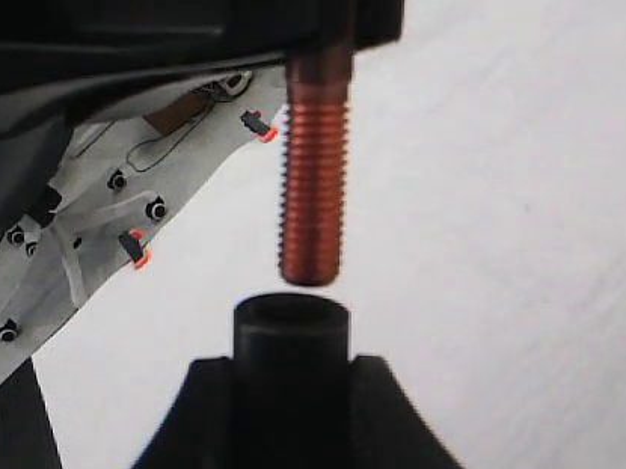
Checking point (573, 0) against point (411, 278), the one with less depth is point (411, 278).
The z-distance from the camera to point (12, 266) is 246 cm.
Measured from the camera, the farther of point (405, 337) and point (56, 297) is point (56, 297).
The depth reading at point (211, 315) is 56 cm.
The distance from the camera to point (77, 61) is 9 cm.
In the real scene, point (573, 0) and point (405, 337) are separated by 28 cm, point to point.
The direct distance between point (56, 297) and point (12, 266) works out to 41 cm.
